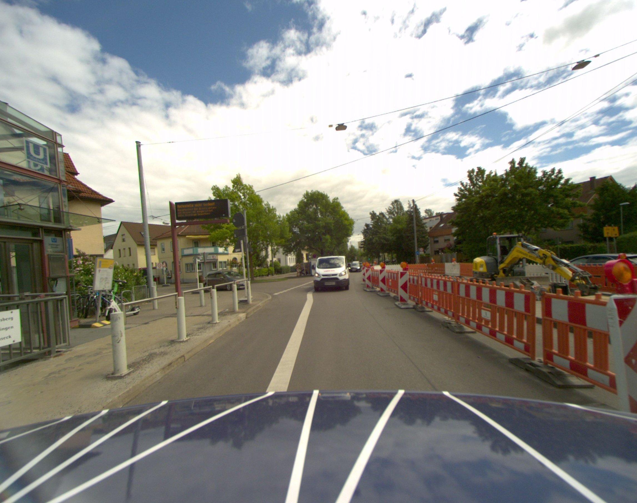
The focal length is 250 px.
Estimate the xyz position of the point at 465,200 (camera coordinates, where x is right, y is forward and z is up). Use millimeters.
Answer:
(15988, 27858, 5491)

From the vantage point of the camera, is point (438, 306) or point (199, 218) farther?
point (199, 218)

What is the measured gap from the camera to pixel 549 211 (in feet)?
73.5

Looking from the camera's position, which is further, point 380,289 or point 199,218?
point 380,289

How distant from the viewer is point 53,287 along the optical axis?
19.9ft

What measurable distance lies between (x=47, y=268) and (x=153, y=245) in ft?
150

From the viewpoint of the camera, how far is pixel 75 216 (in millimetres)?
17799

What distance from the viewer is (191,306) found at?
35.7ft

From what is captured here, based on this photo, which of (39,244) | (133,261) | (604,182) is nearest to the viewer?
(39,244)

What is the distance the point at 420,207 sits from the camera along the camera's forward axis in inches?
2131

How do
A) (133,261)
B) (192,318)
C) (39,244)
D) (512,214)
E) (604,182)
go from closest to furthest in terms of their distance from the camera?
(39,244) < (192,318) < (512,214) < (604,182) < (133,261)

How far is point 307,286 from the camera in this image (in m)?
18.5

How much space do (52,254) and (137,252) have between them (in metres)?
44.3

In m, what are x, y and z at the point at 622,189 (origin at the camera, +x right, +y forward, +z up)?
(33.87, 28.71, 6.86)

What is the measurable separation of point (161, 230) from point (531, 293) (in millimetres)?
56301

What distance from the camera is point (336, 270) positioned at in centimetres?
1462

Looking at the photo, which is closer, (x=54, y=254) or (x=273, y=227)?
(x=54, y=254)

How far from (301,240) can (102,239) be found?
783 inches

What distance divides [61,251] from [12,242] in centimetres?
95

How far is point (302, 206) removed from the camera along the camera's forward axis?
32.1 metres

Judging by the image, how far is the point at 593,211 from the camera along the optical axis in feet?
93.2

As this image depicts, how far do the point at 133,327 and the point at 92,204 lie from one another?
17414mm

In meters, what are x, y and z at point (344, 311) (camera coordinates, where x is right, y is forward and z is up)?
(0.88, 8.40, -2.02)
